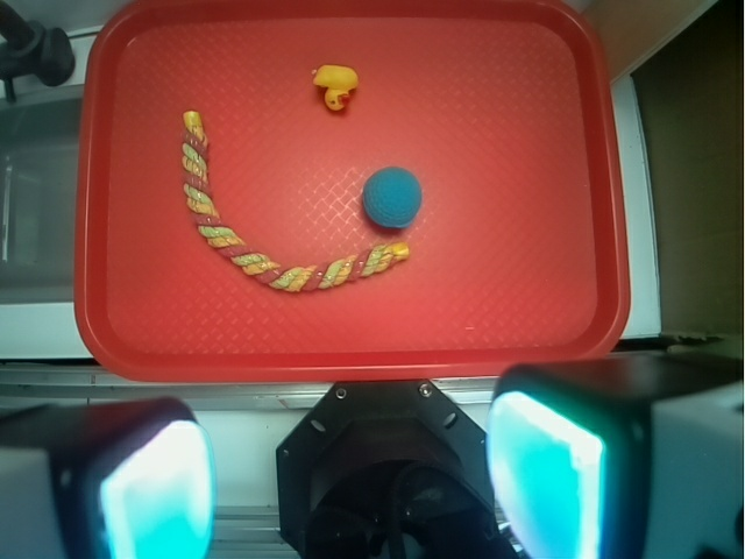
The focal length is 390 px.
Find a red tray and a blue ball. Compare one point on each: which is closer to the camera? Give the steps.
Red tray: pixel (512, 291), depth ≈ 28.3 cm
Blue ball: pixel (391, 196), depth ≈ 25.5 cm
Depths: 25.5 < 28.3
Closer to the camera: blue ball
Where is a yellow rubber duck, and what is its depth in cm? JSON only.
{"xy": [335, 86], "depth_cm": 27.0}
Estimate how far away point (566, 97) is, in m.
0.294
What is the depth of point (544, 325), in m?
0.282
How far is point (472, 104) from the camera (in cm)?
29.2
